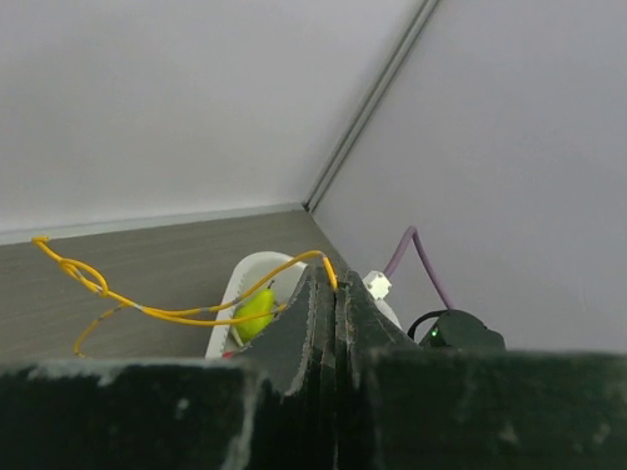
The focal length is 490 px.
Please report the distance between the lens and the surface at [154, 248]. Approx. 90.1 cm.
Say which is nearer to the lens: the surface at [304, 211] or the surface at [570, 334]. The surface at [570, 334].
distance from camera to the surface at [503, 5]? Approx. 82.6 cm.
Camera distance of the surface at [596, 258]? Approx. 75.7 cm.
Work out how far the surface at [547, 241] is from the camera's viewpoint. Approx. 81.5 cm.
